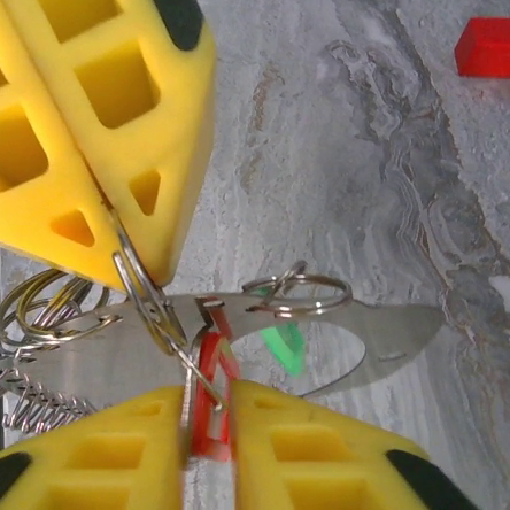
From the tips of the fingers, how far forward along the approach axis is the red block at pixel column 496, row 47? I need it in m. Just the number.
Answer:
0.263
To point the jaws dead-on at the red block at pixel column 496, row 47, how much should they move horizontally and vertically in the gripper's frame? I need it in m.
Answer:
0.203 to the right, 0.058 up
